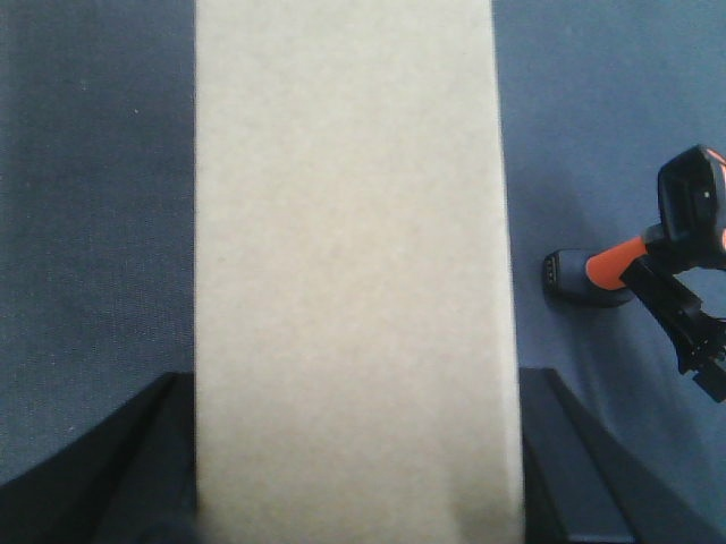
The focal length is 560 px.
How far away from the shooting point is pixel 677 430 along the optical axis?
46.2 centimetres

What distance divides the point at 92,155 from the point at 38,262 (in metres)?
0.07

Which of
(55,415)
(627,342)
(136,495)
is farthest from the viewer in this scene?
(627,342)

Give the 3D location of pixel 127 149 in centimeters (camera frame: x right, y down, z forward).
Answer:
(-14.0, -6.1, 36.4)

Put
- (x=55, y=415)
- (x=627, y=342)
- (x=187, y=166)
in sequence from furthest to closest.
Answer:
(x=627, y=342) → (x=187, y=166) → (x=55, y=415)

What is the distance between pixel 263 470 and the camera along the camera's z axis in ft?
0.26

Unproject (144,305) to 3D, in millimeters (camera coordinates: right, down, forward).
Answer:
(-120, 37, 337)

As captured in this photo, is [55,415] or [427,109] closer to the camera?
[427,109]

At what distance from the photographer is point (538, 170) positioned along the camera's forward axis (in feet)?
1.60

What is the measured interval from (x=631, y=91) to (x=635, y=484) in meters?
0.59

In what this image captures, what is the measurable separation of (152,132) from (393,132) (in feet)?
1.06

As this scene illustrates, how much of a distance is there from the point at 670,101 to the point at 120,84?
531mm

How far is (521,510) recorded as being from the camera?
0.08 m

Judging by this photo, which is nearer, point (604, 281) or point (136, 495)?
point (136, 495)

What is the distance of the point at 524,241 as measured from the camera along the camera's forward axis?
460 millimetres

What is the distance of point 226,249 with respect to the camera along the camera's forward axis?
83 mm

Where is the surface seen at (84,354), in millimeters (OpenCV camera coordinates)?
(-147, 62, 318)

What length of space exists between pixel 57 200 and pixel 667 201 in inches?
14.39

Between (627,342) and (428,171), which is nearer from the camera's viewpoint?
(428,171)

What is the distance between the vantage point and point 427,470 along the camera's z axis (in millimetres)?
77

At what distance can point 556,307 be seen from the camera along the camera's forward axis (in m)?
0.45

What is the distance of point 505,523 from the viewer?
7.6cm
